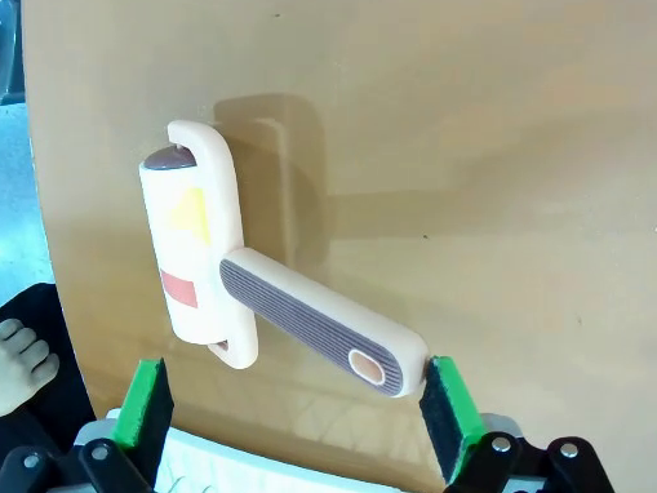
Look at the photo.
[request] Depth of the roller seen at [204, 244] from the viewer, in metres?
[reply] around 0.219 m
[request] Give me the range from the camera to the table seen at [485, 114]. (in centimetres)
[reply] around 21.0 cm
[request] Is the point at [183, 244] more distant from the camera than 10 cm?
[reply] yes
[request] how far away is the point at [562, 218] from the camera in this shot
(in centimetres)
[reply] around 22.3 cm
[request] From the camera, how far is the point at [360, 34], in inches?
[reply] around 8.2 in
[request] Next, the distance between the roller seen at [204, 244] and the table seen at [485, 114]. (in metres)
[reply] around 0.149 m
